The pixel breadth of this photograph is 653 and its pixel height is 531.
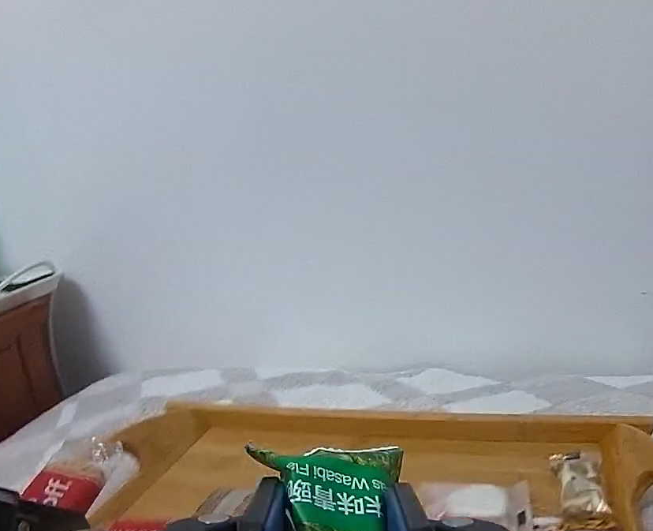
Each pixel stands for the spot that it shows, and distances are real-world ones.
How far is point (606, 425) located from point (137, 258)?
0.557 metres

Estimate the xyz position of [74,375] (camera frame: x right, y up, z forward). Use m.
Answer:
(-0.360, -0.148, 0.777)

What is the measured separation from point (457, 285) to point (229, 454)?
302 millimetres

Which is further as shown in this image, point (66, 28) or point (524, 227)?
point (66, 28)

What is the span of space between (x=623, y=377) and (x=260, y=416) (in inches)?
14.23

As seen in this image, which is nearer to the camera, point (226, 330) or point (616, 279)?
point (616, 279)

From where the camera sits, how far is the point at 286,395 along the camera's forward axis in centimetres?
54.3

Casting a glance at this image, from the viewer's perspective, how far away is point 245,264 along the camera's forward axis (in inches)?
26.02

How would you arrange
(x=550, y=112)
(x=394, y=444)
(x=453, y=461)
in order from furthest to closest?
(x=550, y=112)
(x=394, y=444)
(x=453, y=461)

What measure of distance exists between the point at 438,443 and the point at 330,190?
12.22 inches

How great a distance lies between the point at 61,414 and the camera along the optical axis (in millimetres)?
579

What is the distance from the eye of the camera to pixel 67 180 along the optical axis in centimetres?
70.9

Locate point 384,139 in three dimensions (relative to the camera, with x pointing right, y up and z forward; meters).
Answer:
(0.058, 0.129, 0.588)

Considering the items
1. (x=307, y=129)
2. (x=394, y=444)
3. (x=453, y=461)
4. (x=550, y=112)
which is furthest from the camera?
(x=307, y=129)

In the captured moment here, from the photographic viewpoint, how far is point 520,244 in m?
0.570

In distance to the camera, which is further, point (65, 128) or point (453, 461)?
point (65, 128)

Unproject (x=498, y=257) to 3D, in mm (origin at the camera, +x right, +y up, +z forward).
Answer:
(172, 11, 580)

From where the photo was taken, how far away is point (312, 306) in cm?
64.8

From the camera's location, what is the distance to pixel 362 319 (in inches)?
24.98

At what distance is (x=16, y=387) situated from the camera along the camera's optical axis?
24.20 inches

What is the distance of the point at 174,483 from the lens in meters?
0.371

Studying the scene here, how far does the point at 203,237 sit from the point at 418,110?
27.8 centimetres

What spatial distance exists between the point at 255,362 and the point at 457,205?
0.967 feet
